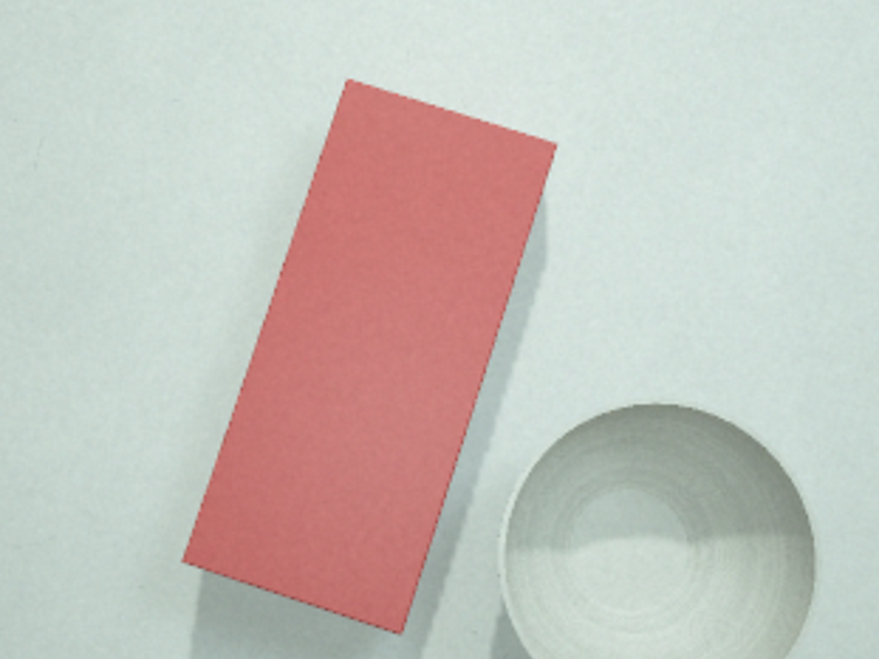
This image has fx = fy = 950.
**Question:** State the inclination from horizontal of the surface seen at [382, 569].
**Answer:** roughly 0°

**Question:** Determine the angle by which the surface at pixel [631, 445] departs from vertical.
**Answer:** roughly 41°

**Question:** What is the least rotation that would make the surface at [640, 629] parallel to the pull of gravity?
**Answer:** roughly 50°

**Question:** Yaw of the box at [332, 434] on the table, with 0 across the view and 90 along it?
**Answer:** roughly 72°

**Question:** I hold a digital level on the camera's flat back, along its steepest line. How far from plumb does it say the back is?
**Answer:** roughly 81°

